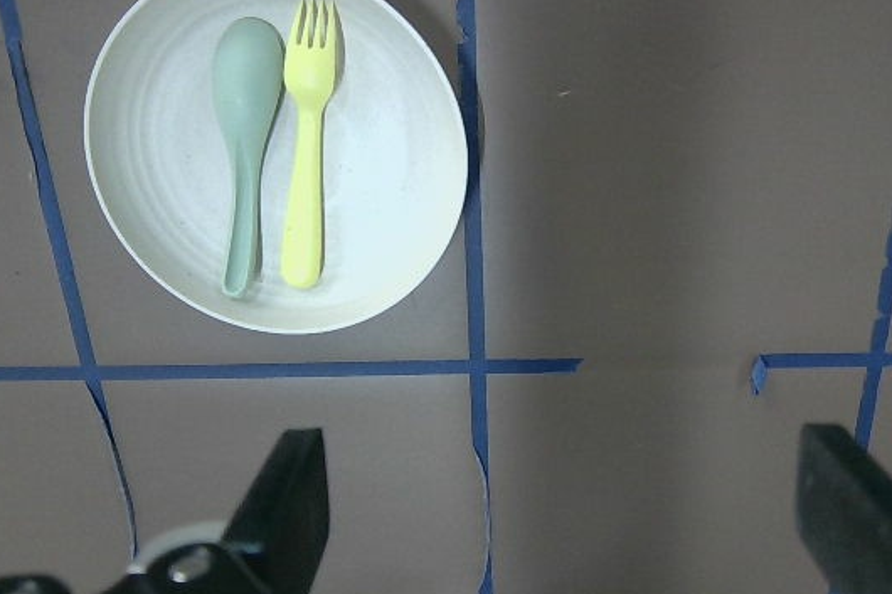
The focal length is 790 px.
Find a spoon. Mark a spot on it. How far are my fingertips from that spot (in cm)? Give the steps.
Where the fingertips would meet: at (560, 443), depth ≈ 15.9 cm
Spoon: at (248, 61), depth ≈ 40.2 cm
Ahead = object depth - fingertip depth = 40.2 - 15.9 = 24.3 cm
Right of the fingertips ≈ -14.2 cm
Down from the fingertips ≈ -13.7 cm
Straight-line distance = √(ahead² + right² + down²) = √(24.3² + (-14.2)² + (-13.7)²) = 31.3 cm
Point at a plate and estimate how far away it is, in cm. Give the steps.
Pixel: (394, 179)
Edges: (135, 4), (415, 285)
Span in the image = √((415 - 135)² + (285 - 4)²) = 397 px
Real span ≈ 19.9 cm
Depth = focal length × real span / span in the image = 790 × 19.9 / 397 = 39.6 cm
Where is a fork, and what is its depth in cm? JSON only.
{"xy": [312, 41], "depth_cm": 40.0}
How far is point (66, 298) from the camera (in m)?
0.466
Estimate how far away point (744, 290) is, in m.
0.455
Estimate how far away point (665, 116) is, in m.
0.421
